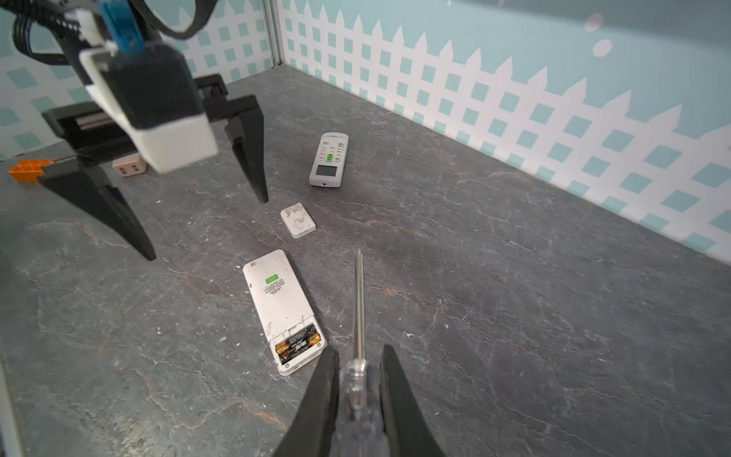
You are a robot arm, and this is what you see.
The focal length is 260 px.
Q: Find the depth of the spot at <283, 378>. Answer in cm. A rough figure will do. Digits only.
A: 27
Q: which is deeper the spot at <332, 64> or the spot at <343, 238>
A: spot at <332, 64>
Q: Check whether the distance from the camera to the spot at <601, 436> exceeds 16cm.
A: Yes
Q: What depth does the camera see the spot at <494, 353> at? Answer in cm. A rough figure will do. Digits only.
A: 29
Q: Between the spot at <601, 436> and the spot at <343, 238>, what's the distance? Answer in cm. A rough figure will do. Digits only.
A: 34
